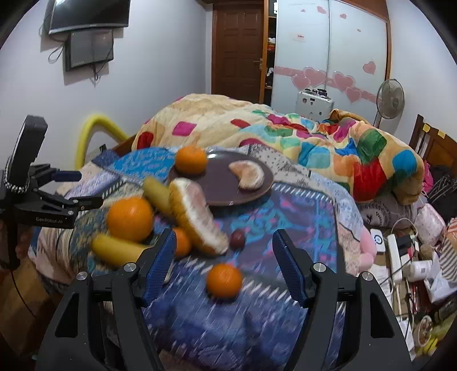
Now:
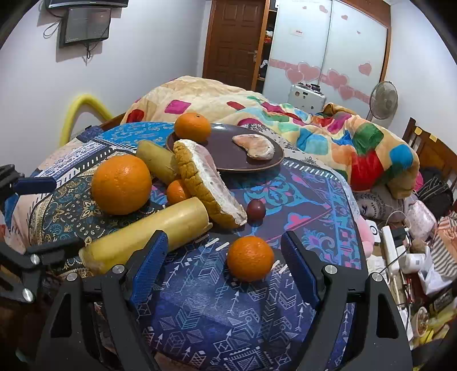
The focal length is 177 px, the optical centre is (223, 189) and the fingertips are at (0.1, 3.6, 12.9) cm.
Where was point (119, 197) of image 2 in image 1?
[128, 232]
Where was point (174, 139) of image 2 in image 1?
[174, 173]
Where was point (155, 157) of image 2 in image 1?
[156, 194]
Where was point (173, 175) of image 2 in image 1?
[170, 211]
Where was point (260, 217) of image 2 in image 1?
[241, 245]
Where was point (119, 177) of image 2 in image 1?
[127, 217]
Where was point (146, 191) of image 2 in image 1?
[148, 226]
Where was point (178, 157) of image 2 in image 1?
[171, 199]
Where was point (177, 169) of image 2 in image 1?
[171, 208]
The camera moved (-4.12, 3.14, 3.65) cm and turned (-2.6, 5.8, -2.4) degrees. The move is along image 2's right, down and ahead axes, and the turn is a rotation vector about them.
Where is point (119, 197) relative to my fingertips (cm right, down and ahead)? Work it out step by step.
In image 1: (128, 232)
Lens distortion: too large to triangulate
Depth by eye ≈ 13.9 cm
Right of the camera ≈ -9.3 cm
Down from the camera ≈ 0.8 cm
Offset = (right, down, depth) - fingertips = (-9.3, 0.8, 13.9) - (0.1, 3.6, 12.9) = (-9.4, -2.8, 1.0) cm
If I closed now, would that point be between the fingertips? no
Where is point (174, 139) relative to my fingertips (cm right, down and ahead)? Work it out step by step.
In image 1: (174, 173)
Lens distortion: too large to triangulate
Depth by eye ≈ 28.6 cm
Right of the camera ≈ -8.4 cm
Down from the camera ≈ -8.5 cm
Offset = (right, down, depth) - fingertips = (-8.4, -8.5, 28.6) - (0.1, 3.6, 12.9) = (-8.5, -12.1, 15.7) cm
If I closed now, would that point be between the fingertips? no
